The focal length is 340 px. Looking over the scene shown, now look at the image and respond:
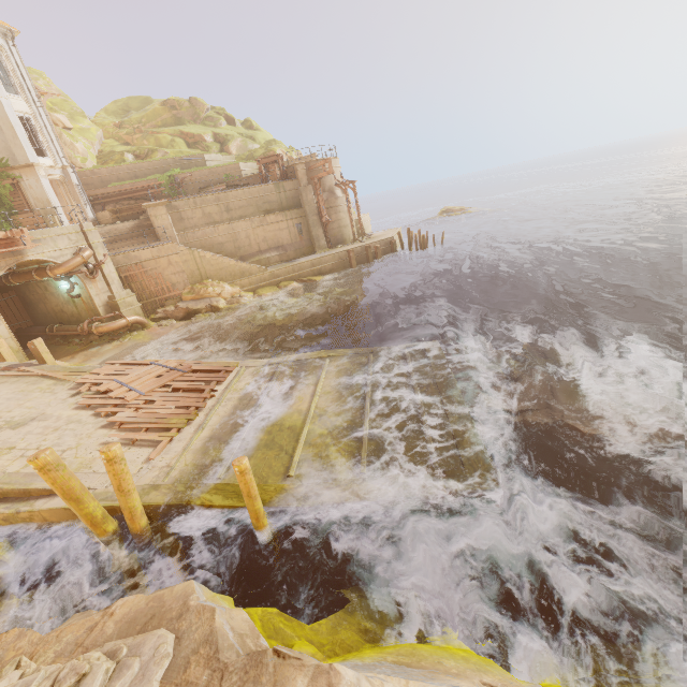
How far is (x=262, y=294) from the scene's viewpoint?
24.3m

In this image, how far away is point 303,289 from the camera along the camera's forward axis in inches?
1037

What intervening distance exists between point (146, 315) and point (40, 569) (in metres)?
17.2

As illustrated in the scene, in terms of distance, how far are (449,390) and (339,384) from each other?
11.0ft

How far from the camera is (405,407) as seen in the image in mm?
9336

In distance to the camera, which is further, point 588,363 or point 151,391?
point 151,391

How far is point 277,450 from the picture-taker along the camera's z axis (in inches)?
332

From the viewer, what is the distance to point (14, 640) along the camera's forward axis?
13.8ft

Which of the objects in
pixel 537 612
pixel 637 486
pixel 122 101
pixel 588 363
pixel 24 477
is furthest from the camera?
pixel 122 101

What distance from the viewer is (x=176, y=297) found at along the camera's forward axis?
885 inches

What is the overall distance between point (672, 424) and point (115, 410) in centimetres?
1442

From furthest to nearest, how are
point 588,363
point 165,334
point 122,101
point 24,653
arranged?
point 122,101, point 165,334, point 588,363, point 24,653

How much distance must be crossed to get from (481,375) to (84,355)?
2016 cm

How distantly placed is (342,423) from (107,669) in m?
6.16

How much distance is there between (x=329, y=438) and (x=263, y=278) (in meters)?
18.8

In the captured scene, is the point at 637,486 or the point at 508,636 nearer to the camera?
the point at 508,636

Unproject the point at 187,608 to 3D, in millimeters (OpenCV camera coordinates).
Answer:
(-1872, 3172, 4117)

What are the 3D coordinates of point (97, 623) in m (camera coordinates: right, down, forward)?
(-3.03, 3.44, 4.22)

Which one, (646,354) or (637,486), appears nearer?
(637,486)

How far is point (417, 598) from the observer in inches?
225

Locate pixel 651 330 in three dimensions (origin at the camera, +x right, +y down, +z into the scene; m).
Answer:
(10.76, -0.47, 12.02)

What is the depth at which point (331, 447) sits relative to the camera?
27.1ft

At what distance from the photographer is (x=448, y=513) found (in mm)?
6660
